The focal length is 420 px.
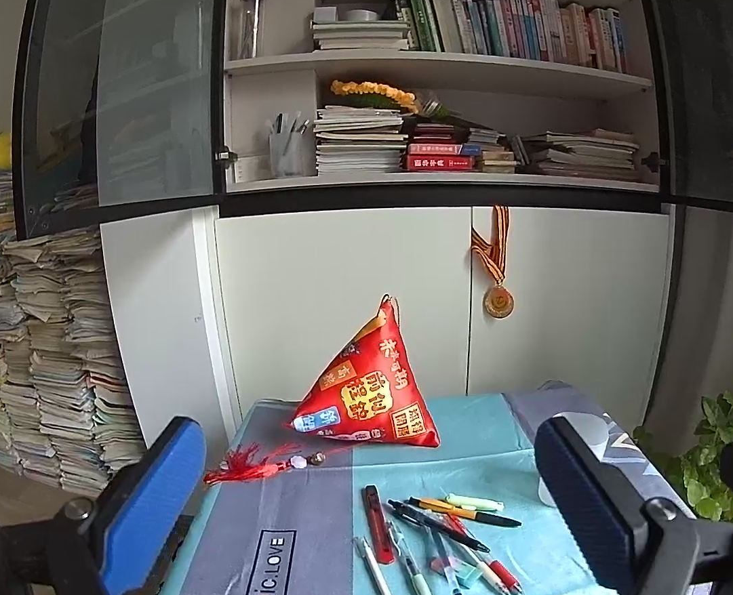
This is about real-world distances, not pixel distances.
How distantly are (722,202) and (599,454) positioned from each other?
645 millimetres

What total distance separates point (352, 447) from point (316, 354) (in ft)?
1.12

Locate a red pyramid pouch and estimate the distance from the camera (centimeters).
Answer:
(373, 398), 51.4 centimeters

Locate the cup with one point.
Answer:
(542, 490)

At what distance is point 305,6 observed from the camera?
75.4 cm

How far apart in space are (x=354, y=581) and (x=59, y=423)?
3.654ft

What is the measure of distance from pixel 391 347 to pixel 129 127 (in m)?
0.64

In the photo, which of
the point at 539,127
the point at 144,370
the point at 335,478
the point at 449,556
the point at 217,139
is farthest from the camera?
the point at 539,127

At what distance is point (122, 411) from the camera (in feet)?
3.10

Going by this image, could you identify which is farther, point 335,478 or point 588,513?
point 335,478

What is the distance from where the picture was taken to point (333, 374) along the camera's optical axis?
20.76 inches

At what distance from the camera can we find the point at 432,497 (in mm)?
441

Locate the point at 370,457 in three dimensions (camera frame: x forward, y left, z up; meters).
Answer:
(0.526, -0.005, -0.213)

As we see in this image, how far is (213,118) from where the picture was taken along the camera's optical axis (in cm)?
74.5

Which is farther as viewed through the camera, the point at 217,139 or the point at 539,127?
the point at 539,127

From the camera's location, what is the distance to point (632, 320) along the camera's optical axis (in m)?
0.86

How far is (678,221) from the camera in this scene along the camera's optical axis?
0.81 meters

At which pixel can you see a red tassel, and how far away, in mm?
(250, 464), 506 mm

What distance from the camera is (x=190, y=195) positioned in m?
0.70

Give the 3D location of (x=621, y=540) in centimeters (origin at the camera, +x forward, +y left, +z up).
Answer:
(6.0, -5.0, -4.8)
